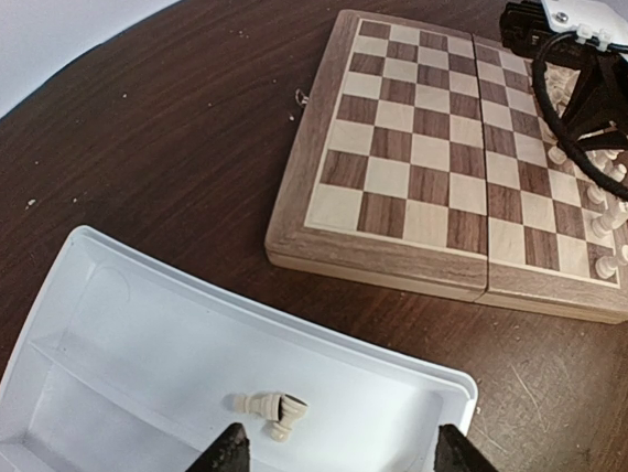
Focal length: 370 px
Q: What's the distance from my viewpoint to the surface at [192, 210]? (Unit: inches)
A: about 10.5 in
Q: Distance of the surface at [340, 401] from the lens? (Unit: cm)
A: about 20.6 cm
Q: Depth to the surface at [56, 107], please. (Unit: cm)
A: about 32.9 cm
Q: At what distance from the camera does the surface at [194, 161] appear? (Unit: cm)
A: about 28.8 cm
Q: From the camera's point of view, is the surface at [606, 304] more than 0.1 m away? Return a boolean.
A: true
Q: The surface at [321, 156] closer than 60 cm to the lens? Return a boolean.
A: true
